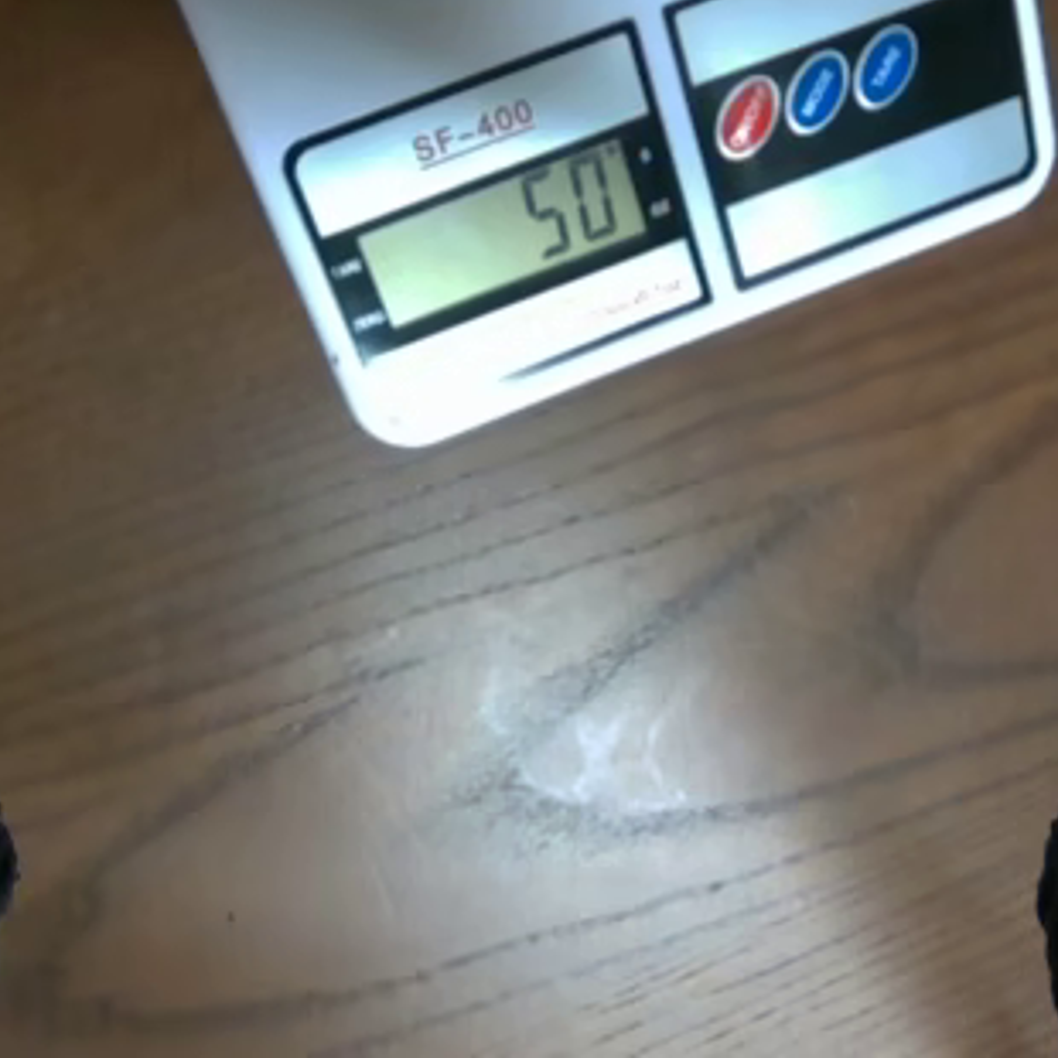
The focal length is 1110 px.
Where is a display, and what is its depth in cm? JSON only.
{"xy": [530, 223], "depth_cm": 20.6}
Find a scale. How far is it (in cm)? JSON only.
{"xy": [605, 131], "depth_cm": 20.4}
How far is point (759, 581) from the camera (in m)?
0.251
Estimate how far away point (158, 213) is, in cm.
21.3
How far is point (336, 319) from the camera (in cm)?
20.5
